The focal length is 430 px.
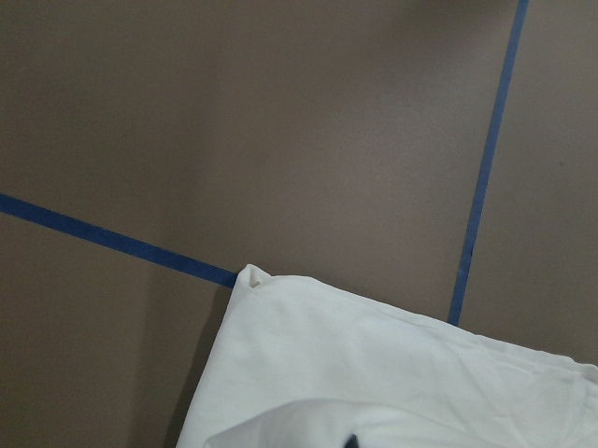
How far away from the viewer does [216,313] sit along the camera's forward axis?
0.916ft

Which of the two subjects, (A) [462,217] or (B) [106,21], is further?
(A) [462,217]

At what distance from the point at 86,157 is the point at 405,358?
25.1cm

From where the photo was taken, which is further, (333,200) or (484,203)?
(484,203)

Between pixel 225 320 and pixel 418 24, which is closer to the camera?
pixel 225 320

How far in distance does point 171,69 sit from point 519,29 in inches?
11.93

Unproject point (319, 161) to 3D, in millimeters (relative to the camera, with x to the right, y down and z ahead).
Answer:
(14, -47, 312)

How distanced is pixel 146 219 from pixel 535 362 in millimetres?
308

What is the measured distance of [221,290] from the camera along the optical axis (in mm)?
282

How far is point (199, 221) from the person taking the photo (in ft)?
0.928

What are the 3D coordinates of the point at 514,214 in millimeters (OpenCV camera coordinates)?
(176, -10, 355)

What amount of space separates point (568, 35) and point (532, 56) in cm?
5.2

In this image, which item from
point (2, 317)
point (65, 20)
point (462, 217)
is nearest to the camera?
point (2, 317)

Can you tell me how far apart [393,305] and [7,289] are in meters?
0.245

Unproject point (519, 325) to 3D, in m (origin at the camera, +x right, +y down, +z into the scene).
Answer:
(0.173, 0.078, 0.343)

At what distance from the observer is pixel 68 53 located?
27.3 centimetres

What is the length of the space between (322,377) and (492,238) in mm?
176

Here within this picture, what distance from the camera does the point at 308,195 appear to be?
1.004 ft

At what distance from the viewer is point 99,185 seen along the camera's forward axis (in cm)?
26.8

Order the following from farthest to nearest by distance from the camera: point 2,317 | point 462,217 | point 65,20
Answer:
point 462,217, point 65,20, point 2,317

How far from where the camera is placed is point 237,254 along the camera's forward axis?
0.943 ft

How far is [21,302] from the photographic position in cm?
24.9

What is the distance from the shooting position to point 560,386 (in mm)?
340
